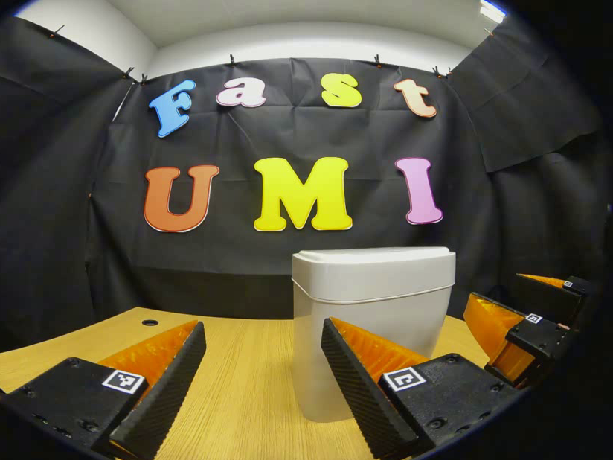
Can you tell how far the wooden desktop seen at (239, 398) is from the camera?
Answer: About 0.282 m.
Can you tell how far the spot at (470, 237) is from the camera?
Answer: About 0.783 m.
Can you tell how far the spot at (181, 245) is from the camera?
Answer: About 0.705 m.
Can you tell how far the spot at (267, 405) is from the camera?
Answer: About 0.273 m.
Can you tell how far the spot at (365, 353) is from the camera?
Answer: About 0.104 m.
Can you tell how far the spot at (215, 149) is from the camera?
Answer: About 0.788 m.
